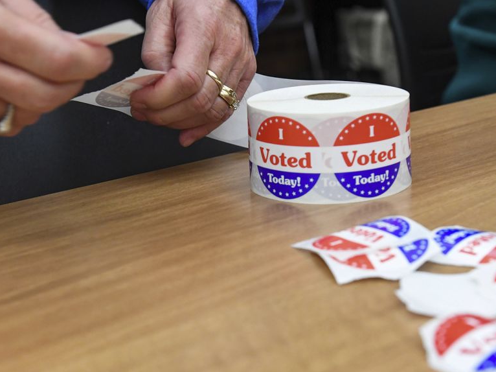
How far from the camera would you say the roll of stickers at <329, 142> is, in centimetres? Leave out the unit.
76.2

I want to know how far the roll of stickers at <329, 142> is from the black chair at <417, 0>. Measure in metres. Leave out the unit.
0.698

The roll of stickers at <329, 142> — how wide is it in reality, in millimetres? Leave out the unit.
97

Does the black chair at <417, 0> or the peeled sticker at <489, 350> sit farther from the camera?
black chair

